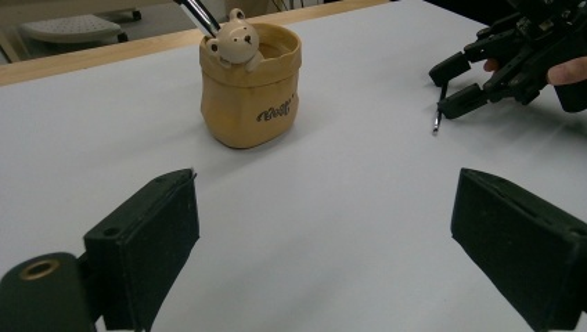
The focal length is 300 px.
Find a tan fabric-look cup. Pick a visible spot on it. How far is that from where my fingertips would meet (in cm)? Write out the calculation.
Where the fingertips would meet: at (319, 186), depth ≈ 11.4 cm
Tan fabric-look cup: at (249, 98), depth ≈ 22.3 cm
Forward = object depth - fingertip depth = 22.3 - 11.4 = 10.9 cm
Right of the fingertips ≈ -4.2 cm
Down from the fingertips ≈ -5.7 cm
Total distance = sqrt(forward^2 + right^2 + down^2) = sqrt(10.9^2 + (-4.2)^2 + (-5.7)^2) = 13.0 cm
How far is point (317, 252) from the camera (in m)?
0.195
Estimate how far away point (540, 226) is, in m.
0.063
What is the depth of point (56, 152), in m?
0.239
